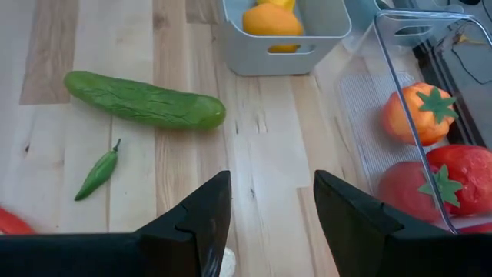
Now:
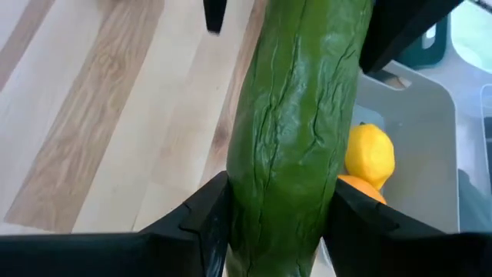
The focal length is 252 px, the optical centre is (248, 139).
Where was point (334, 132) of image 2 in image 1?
moved
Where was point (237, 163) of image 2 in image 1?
moved
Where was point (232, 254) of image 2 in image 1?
moved
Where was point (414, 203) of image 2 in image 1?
[320, 14]
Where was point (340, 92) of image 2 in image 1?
moved
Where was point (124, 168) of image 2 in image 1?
[93, 56]
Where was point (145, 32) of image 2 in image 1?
out of view
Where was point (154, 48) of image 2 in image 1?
out of view
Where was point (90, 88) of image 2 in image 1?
[47, 14]
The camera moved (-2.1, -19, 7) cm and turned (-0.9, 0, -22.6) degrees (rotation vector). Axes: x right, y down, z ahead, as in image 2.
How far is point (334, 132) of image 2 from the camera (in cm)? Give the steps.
In image 1: it moved, so can't triangulate
Depth by eye ~ 8.0 cm
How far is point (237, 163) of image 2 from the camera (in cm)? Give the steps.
In image 1: it moved, so can't triangulate
Depth by eye ~ 9.0 cm
